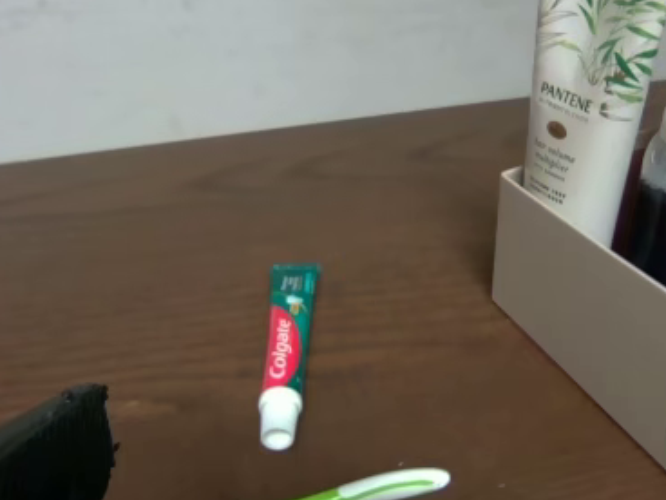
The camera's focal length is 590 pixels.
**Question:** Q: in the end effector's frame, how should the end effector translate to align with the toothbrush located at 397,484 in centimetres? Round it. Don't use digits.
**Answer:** One centimetre right and fifteen centimetres down.

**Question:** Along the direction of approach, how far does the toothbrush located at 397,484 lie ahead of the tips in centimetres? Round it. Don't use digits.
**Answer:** Eleven centimetres.

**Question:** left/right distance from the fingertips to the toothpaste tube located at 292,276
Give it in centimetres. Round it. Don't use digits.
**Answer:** Six centimetres left.

